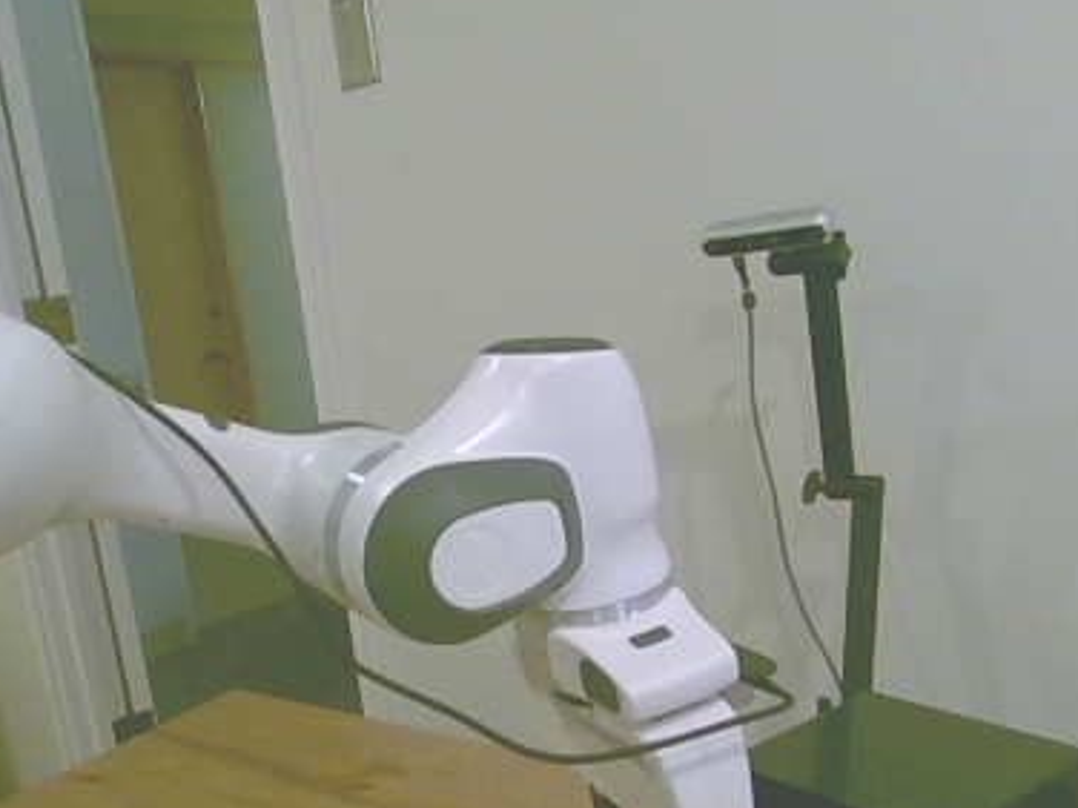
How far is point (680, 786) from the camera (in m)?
0.53
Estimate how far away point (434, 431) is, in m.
0.53
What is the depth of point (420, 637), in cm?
52.4
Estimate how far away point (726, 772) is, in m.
0.54
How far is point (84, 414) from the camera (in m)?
0.47
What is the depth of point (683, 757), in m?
0.53
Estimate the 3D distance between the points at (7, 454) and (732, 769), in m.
0.35
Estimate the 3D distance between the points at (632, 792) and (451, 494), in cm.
19.9
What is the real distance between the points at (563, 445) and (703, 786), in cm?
17.4
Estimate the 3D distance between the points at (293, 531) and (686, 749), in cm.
22.4
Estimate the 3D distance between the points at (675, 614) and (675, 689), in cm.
5.2
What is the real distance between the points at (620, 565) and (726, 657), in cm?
6.7
